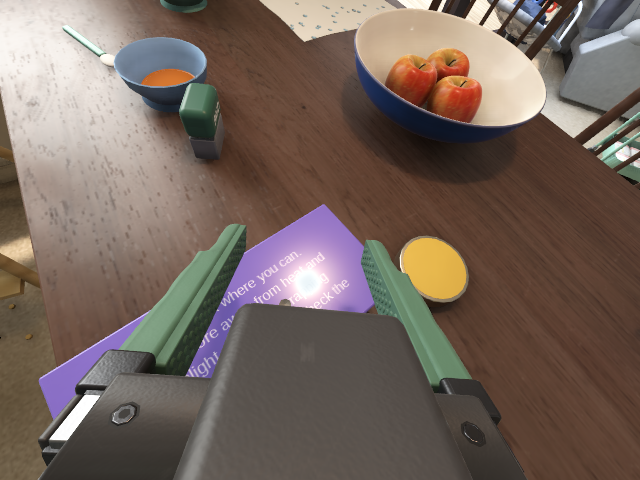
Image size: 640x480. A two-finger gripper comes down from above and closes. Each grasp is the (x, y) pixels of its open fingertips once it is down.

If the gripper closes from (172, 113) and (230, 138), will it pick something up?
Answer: Yes

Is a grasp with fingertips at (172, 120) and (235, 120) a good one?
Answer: Yes

